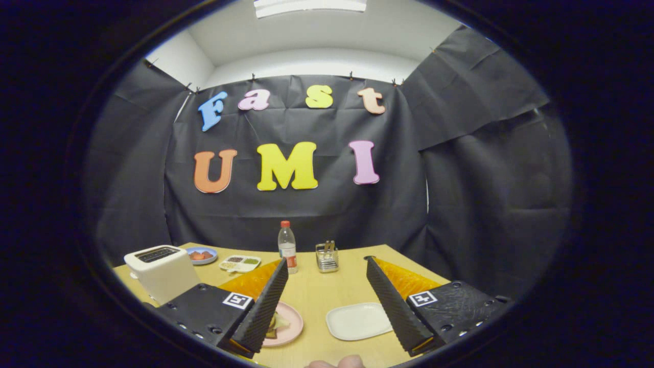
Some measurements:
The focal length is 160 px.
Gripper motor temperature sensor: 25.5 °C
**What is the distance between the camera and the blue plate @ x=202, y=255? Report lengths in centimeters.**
50.8 cm

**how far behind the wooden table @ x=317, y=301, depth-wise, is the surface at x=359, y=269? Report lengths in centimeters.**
19.3 cm

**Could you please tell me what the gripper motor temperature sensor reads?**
The gripper motor temperature sensor reads 25.5 °C.

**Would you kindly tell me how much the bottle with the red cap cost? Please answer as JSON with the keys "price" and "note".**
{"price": null, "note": "The price can't be told from the photo."}

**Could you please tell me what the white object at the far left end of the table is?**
A toaster

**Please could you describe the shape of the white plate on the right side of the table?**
It is roughly rectangular with rounded corners.

